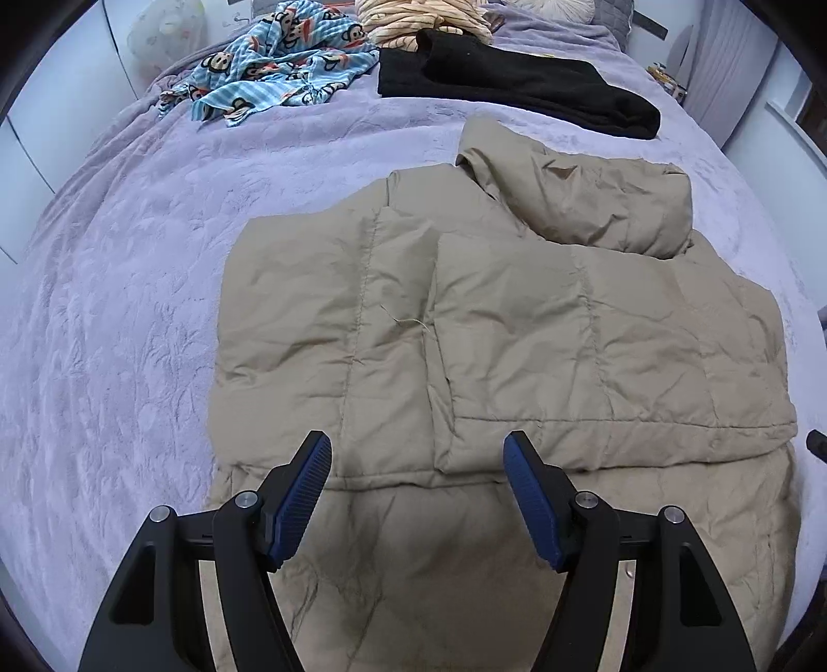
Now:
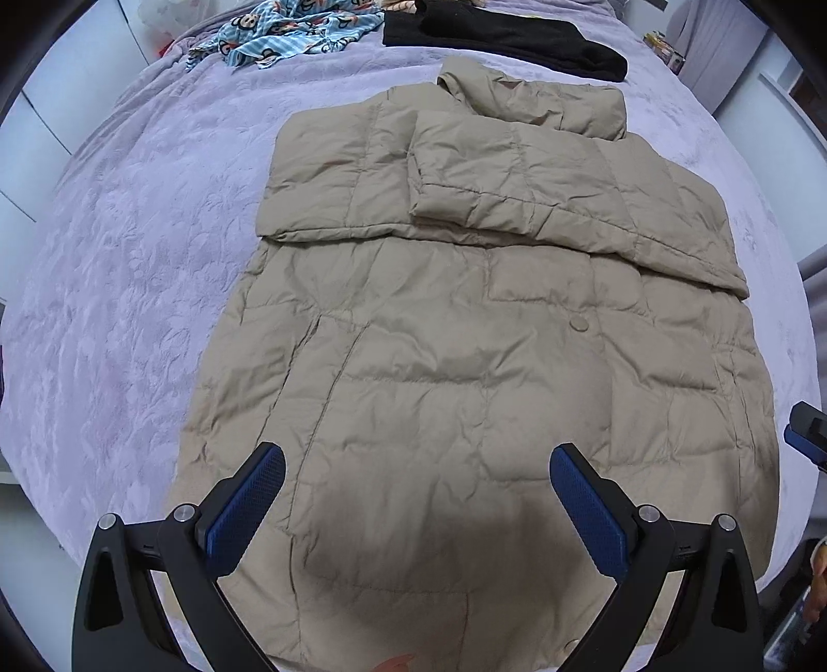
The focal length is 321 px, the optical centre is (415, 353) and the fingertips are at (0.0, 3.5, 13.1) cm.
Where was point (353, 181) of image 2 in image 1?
[342, 384]
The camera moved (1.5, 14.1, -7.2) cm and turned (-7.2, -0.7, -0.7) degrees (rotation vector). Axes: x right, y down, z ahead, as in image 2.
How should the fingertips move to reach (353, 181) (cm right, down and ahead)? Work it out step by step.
Same point in image 1: (342, 384)
Lens distortion: too large to triangulate
Estimated depth ≈ 24.1 cm
Right of the camera ≈ -5.2 cm
Down from the camera ≈ -14.6 cm
Offset = (right, down, depth) − fingertips = (-5.2, -14.6, 24.1) − (0.0, 3.5, 13.1) = (-5.2, -18.1, 11.0) cm
Between the fingers? no
